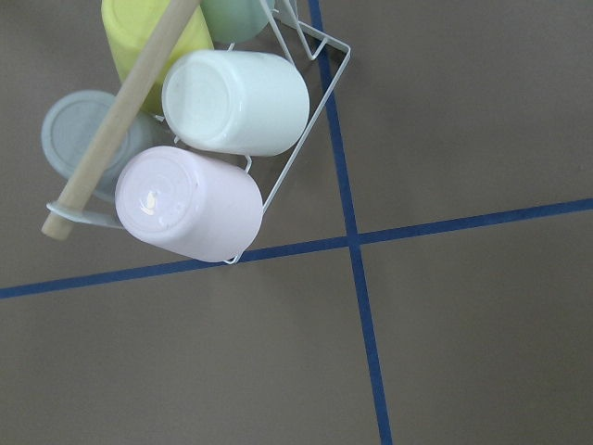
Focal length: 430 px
depth of the surface at <448, 140>
Round it. Tell me briefly.

I'd say 0.39m.

Depth-wise, the surface at <485, 407> or the surface at <27, 159>: which comes first? Tell me briefly.

The surface at <485, 407> is nearer the lens.

How far away does the surface at <99, 253> sit from the point where this was shot? Round it. Tell me briefly.

The camera is 0.42m from the surface at <99, 253>.

Determine whether the surface at <486, 323> is located at a distance greater than 0.9m from the camera.

No

